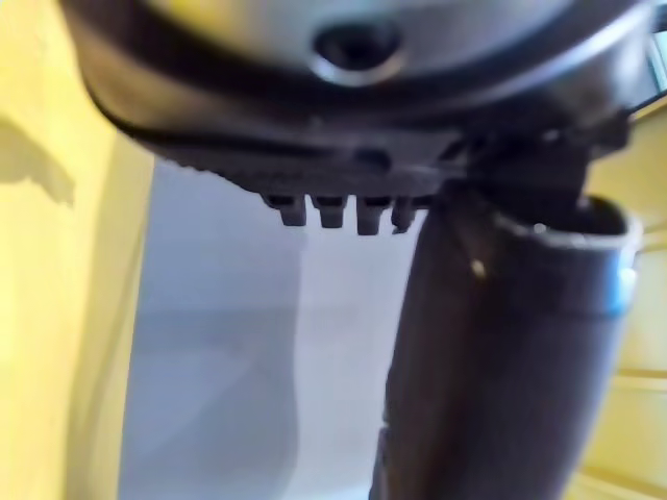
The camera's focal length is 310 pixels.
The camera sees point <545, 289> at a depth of 4.1 cm.
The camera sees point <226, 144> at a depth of 5.1 cm.
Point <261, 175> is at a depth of 6.2 cm.
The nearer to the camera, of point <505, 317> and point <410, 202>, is point <505, 317>.
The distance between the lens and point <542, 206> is 5.3 cm.
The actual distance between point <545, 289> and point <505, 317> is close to 0.6 cm.
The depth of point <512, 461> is 4.9 cm.
